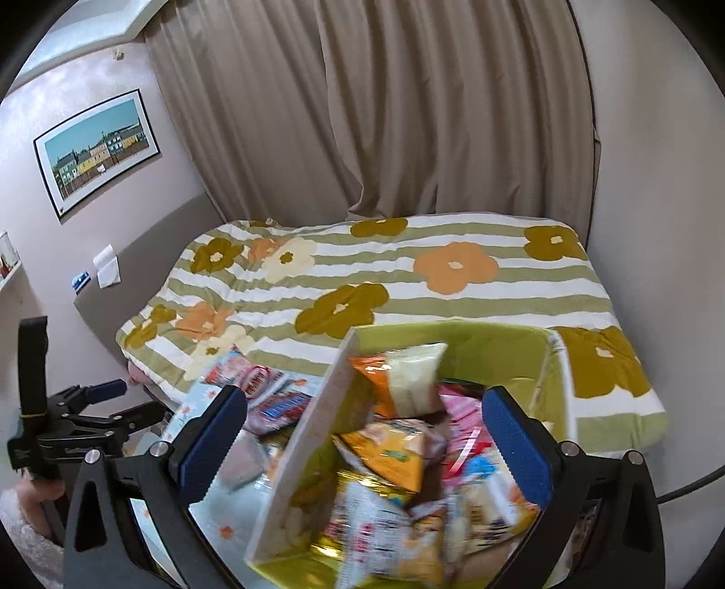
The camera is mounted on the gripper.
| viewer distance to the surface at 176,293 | 109 cm |
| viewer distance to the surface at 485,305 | 71 cm |
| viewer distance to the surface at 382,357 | 31 cm |
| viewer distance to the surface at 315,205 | 143 cm |
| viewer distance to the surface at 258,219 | 160 cm |
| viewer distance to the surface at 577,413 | 38 cm |
